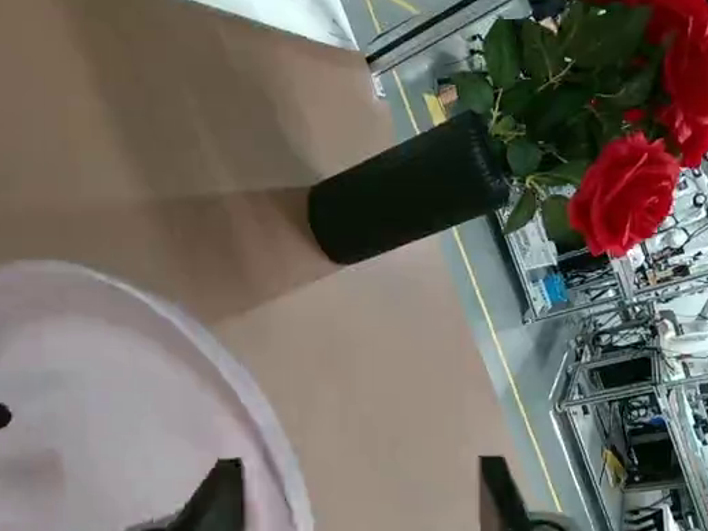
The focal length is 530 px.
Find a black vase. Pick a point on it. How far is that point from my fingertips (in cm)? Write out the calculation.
Where the fingertips would meet: pixel (367, 469), depth: about 15.6 cm
Black vase: pixel (408, 189), depth: about 49.6 cm
Ahead = object depth - fingertip depth = 49.6 - 15.6 = 34.0 cm
Right of the fingertips: about 2.0 cm
Down from the fingertips: about -14.3 cm
Straight-line distance = sqrt(ahead^2 + right^2 + down^2) = sqrt(34.0^2 + 2.0^2 + (-14.3)^2) = 36.9 cm
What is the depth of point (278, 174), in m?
0.524
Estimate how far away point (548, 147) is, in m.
0.477
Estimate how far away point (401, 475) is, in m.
0.550
